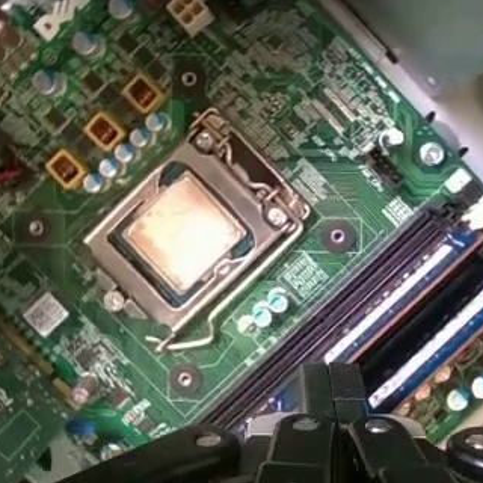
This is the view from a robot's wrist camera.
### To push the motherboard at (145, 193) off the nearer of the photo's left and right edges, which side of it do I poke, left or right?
right

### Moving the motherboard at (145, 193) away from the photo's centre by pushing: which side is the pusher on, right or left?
right

